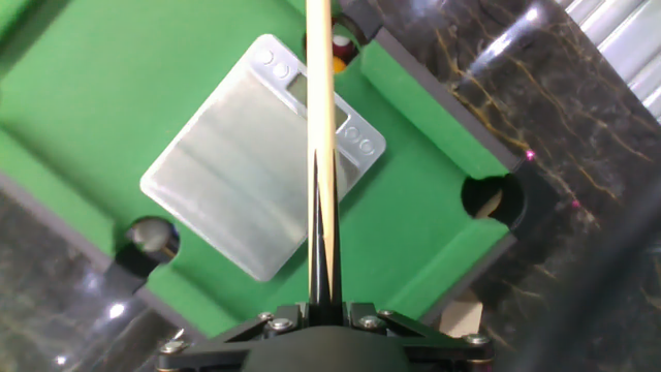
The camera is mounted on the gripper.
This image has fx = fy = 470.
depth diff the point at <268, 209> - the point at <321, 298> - 13.9 centimeters.
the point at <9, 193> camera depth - 29.0 centimeters.
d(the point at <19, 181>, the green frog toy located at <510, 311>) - Not visible.
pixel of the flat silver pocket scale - <248, 164>
